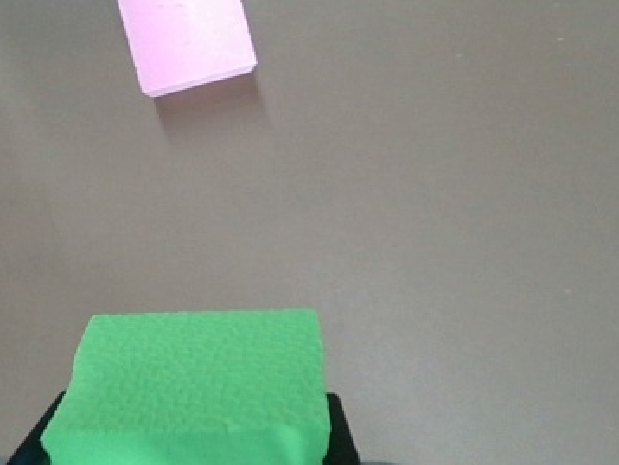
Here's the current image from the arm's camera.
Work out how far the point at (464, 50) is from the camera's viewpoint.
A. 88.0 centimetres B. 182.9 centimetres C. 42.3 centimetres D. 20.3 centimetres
C
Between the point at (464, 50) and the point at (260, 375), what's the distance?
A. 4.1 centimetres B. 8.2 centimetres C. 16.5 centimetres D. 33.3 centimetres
D
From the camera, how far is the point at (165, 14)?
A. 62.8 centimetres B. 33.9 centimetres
B
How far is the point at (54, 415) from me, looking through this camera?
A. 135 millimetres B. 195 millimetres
A
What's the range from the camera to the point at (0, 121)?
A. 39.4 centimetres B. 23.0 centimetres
A
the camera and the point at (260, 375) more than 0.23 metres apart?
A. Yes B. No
B
